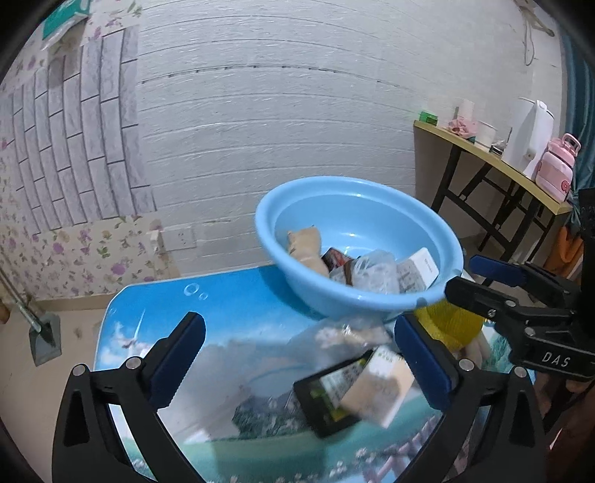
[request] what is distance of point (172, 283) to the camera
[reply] That's 28cm.
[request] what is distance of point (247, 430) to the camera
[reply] That's 15cm.
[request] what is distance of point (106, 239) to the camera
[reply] That's 60cm.
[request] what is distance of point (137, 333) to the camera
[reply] That's 21cm.
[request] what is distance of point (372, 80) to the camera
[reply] That's 54cm.
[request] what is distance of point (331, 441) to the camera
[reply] That's 15cm.
